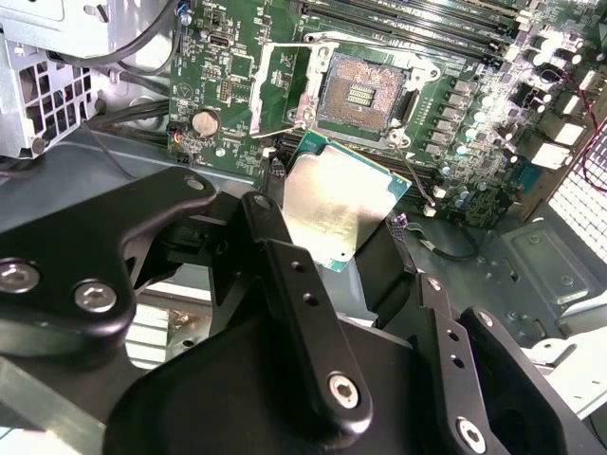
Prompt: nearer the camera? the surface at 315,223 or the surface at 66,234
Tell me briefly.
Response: The surface at 66,234 sits closer.

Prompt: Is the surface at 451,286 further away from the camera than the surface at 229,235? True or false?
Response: True

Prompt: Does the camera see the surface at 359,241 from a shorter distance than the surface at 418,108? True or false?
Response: True

